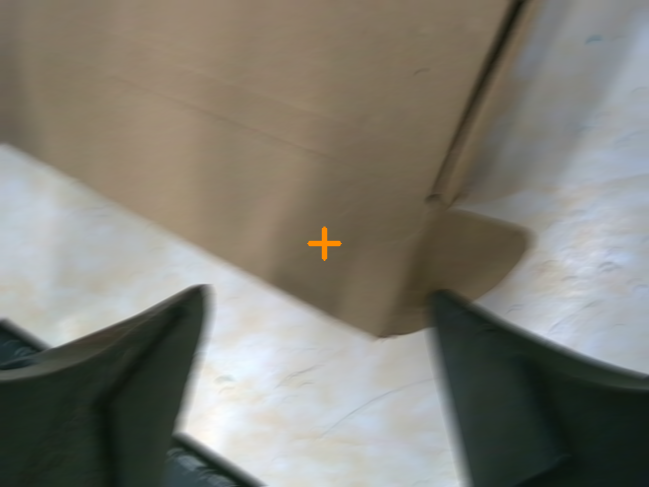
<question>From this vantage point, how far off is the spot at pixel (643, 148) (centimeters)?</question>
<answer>15.9 cm.</answer>
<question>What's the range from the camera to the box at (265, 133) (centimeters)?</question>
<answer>14.9 cm.</answer>
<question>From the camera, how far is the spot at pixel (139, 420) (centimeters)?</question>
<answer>9.4 cm.</answer>
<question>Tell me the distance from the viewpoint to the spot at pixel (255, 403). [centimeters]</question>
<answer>26.0 cm.</answer>
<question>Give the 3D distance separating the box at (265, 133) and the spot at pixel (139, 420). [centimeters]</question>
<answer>10.2 cm.</answer>
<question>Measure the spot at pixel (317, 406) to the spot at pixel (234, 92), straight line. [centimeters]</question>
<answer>18.3 cm.</answer>
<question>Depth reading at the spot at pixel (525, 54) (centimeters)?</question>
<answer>16.7 cm.</answer>
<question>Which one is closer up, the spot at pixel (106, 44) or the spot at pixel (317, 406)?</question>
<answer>The spot at pixel (106, 44).</answer>
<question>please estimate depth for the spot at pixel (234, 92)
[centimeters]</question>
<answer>15.0 cm.</answer>
